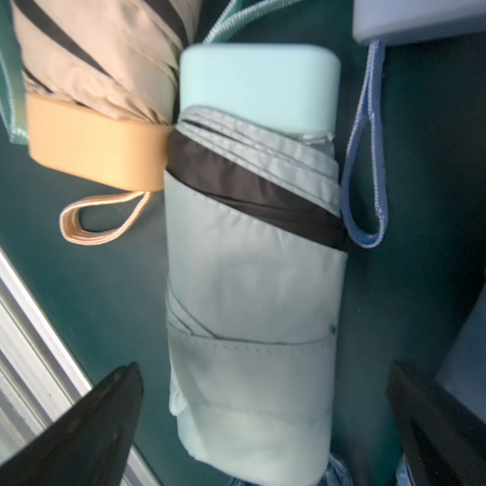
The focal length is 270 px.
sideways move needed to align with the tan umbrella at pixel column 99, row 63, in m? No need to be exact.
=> Approximately 0.05 m to the left.
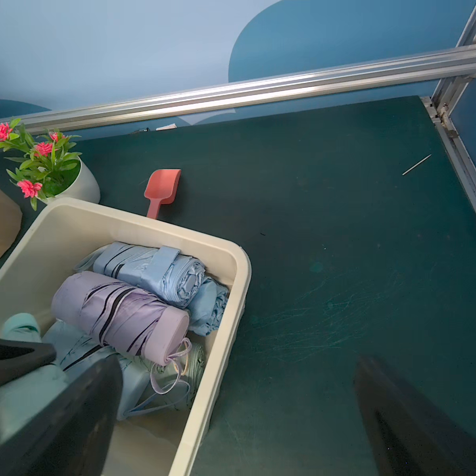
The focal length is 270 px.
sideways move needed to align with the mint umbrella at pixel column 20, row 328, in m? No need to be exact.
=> Approximately 0.20 m to the left.
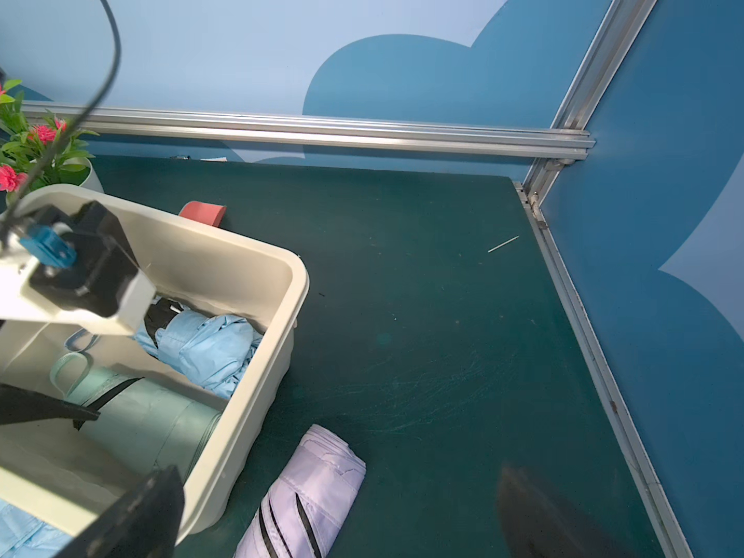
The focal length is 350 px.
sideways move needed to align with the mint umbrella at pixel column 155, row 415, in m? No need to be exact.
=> Approximately 0.18 m to the left.
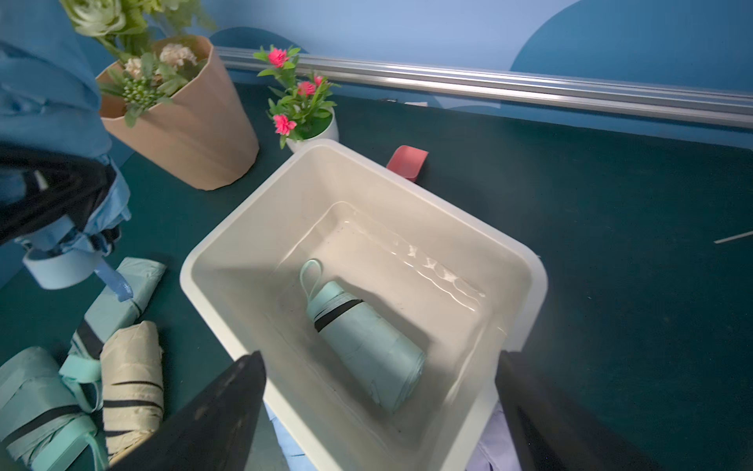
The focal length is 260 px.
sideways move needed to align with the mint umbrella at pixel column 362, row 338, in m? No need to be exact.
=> Approximately 0.02 m to the left.
